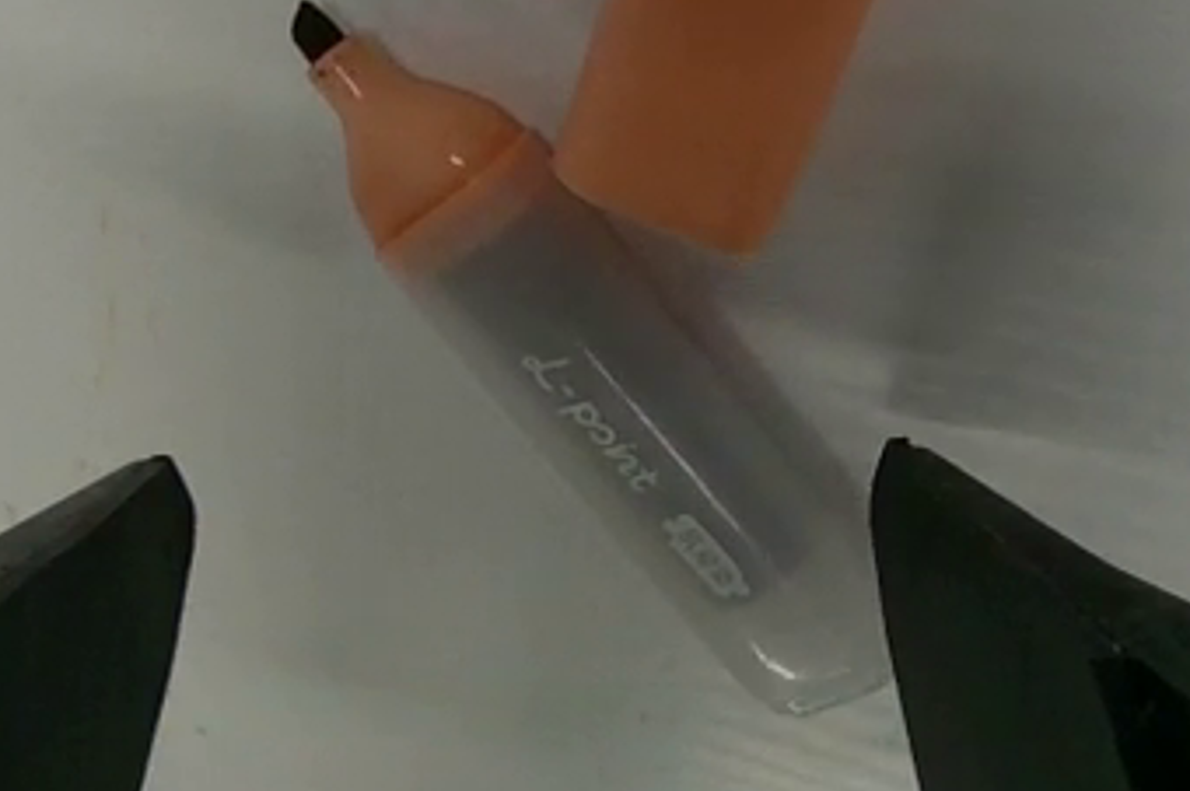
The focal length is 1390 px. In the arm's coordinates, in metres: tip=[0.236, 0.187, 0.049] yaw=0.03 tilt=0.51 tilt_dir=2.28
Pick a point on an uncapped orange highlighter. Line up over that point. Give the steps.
Uncapped orange highlighter: pixel (593, 393)
Going straight down, the gripper lands at: (573, 411)
Error right in the image ≈ 0.003 m
Error up in the image ≈ 0.003 m
Image right, in the arm's axes = (cos(yaw), sin(yaw)) = (cos(0.03), sin(0.03)) = (1.000, 0.030)
Image up, in the arm's axes = (-sin(yaw), cos(yaw)) = (-0.030, 1.000)
Move = error right × image right + error up × image up = 0.003 × (1.000, 0.030) + 0.003 × (-0.030, 1.000) = (0.003, 0.003) m
New position = tip + move = (0.236, 0.187) + (0.003, 0.003) = (0.239, 0.190) m
Distance to move = √(0.003² + 0.003²) = 0.004 m
Lined up before moving (within 0.02 m)? 0.004 < 0.02, so yes
